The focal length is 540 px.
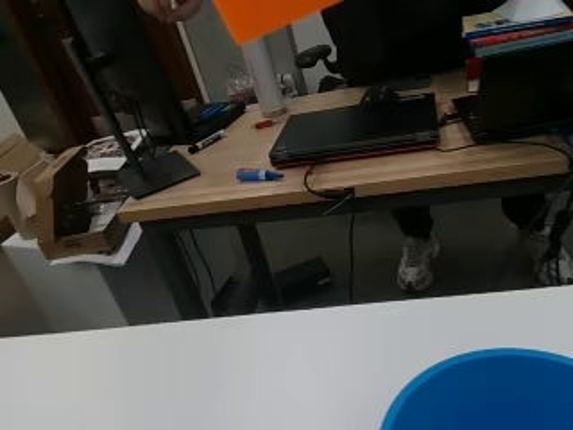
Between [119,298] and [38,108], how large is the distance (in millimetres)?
2591

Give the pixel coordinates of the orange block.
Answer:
(269, 17)

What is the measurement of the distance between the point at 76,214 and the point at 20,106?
2.586 m

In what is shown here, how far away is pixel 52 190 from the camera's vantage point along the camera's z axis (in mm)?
1414

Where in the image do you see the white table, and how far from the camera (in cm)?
(179,377), 56.6 cm

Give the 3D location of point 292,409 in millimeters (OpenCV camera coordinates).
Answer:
(3, 177, 498)

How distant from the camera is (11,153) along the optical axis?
3.605 metres

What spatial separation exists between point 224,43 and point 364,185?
259.7 cm

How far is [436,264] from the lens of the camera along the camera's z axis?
2.089m

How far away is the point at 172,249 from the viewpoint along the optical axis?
1.294 meters

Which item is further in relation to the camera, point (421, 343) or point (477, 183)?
point (477, 183)

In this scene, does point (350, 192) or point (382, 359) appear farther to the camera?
point (350, 192)

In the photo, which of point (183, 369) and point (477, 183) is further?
point (477, 183)

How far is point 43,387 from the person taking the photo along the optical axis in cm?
60.0

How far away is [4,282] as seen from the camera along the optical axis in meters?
2.677

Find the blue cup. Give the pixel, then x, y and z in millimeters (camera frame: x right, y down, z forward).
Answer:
[487,395], at (137, 124, 377)

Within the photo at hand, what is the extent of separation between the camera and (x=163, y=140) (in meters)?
1.534

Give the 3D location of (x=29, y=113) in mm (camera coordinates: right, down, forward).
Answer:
(-1792, -701, 3788)

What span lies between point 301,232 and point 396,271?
55.4 centimetres

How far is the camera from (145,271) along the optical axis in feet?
5.775
